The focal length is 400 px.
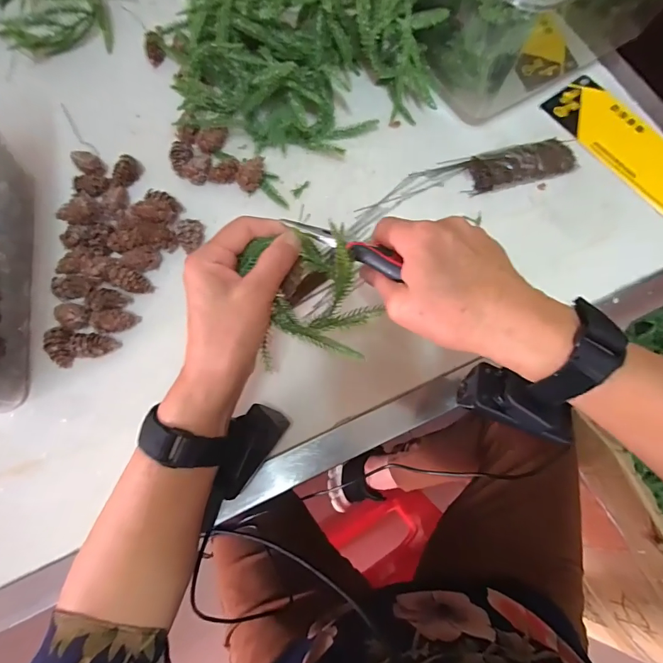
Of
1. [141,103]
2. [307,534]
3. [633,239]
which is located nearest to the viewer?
[633,239]

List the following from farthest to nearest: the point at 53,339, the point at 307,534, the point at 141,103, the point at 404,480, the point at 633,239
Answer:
the point at 404,480 → the point at 307,534 → the point at 141,103 → the point at 633,239 → the point at 53,339

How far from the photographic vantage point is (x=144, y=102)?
445mm

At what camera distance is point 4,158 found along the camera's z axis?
370mm

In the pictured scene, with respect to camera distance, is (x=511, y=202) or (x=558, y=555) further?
(x=558, y=555)

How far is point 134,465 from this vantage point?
0.260 metres

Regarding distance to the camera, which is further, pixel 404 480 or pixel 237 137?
pixel 404 480

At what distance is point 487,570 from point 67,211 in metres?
0.621

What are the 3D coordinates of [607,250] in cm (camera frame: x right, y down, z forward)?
(27.7, -8.1, 39.7)

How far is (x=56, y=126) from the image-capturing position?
42.8cm

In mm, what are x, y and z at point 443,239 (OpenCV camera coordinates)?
(68, -55, 240)

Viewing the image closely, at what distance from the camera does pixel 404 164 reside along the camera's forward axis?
1.391ft

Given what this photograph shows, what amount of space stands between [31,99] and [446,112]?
0.463 meters

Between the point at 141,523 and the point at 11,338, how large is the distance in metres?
0.215

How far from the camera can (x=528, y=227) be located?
409 mm

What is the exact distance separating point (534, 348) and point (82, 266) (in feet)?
1.208

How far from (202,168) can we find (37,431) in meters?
0.280

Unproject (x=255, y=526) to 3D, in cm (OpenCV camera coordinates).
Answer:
(-9.9, 25.5, 51.9)

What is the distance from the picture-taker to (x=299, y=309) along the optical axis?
36.9 cm

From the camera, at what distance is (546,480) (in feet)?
1.677

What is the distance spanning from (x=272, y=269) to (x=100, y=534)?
0.684 ft

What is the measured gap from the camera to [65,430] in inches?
13.37

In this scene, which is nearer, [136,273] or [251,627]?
[136,273]
